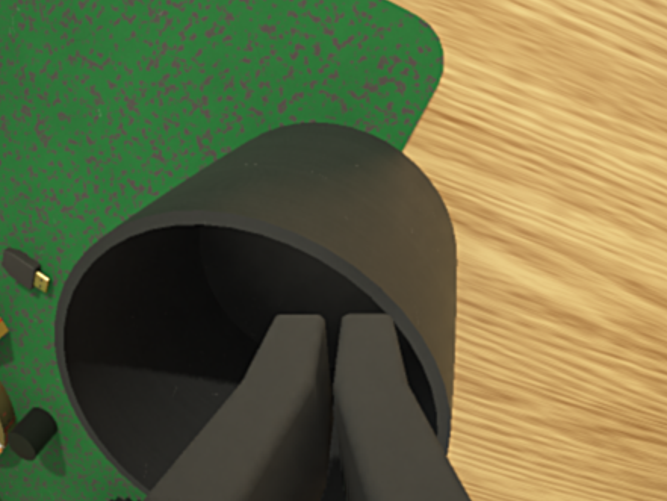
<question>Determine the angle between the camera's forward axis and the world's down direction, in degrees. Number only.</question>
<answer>28</answer>
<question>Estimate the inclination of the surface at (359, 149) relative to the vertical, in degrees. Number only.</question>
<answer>2</answer>
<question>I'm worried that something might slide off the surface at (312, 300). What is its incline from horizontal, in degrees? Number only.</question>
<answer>0</answer>
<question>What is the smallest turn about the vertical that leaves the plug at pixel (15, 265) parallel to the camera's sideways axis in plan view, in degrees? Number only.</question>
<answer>26</answer>
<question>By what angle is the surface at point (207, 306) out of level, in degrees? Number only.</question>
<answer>88</answer>
